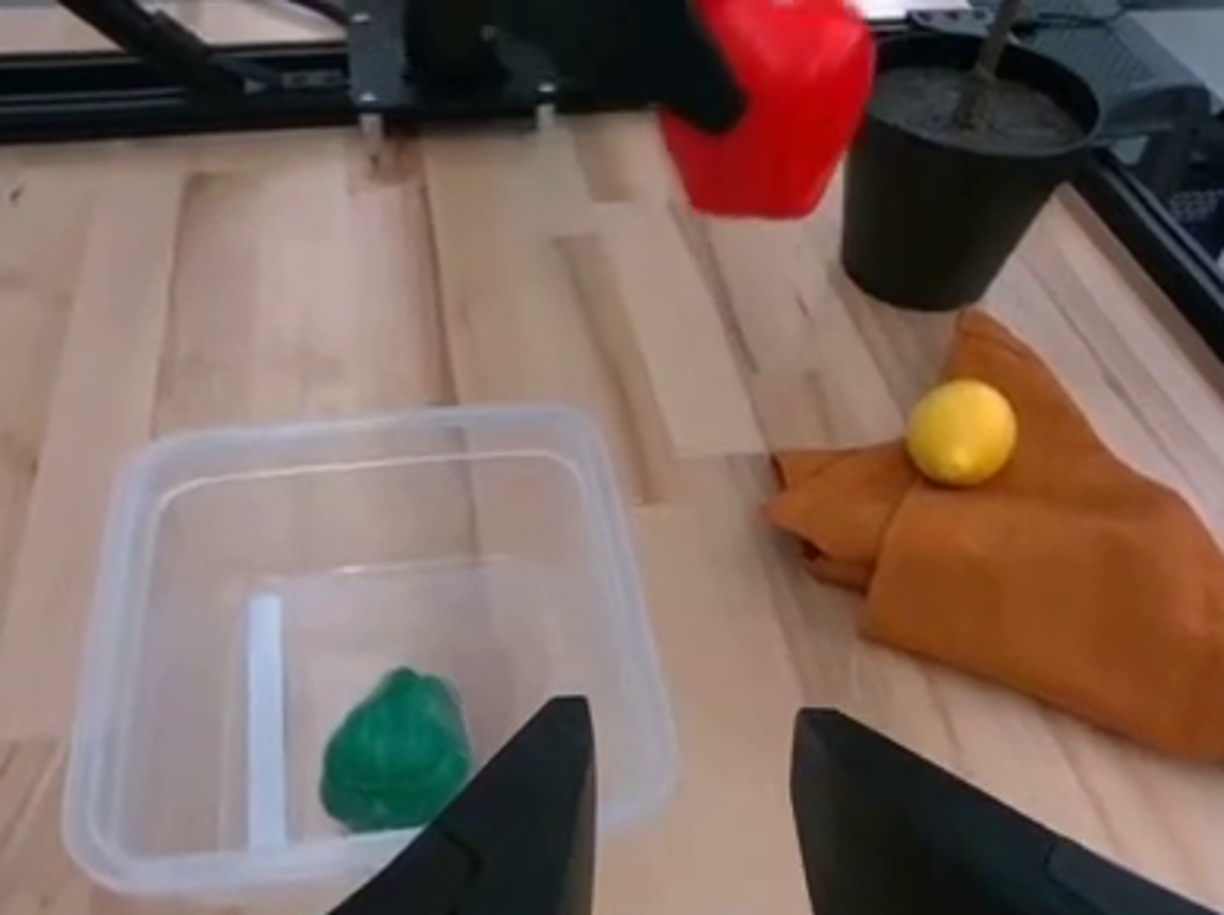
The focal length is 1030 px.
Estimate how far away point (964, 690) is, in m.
0.39
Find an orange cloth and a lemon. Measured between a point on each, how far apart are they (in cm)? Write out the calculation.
Orange cloth: pixel (1049, 576), depth ≈ 38.0 cm
Lemon: pixel (964, 422), depth ≈ 42.7 cm
Difference across the image ≈ 6.6 cm
Depth difference = 42.7 - 38.0 = 4.7 cm
Distance = √(difference across the image² + depth difference²) = √(6.6² + 4.7²) = 8.1 cm
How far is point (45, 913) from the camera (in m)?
0.32
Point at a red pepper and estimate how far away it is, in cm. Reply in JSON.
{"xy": [756, 171], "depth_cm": 25.7}
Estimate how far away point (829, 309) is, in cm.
53.5
